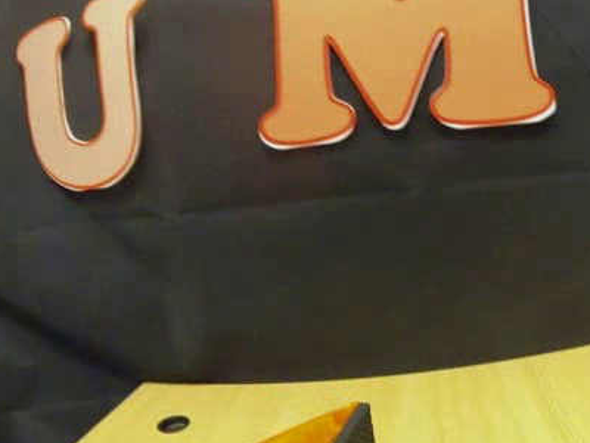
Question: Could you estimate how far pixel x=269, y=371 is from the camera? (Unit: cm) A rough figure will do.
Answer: Around 74 centimetres.

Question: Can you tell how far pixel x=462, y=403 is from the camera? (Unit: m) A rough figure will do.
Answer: Around 0.57 metres.

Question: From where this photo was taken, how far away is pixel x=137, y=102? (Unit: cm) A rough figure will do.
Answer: Around 64 centimetres.

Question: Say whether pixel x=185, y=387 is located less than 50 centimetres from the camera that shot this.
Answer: No.

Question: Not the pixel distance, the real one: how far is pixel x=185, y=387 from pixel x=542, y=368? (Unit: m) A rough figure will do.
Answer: Around 0.60 metres.

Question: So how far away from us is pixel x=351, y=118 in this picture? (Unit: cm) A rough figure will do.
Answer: Around 56 centimetres.

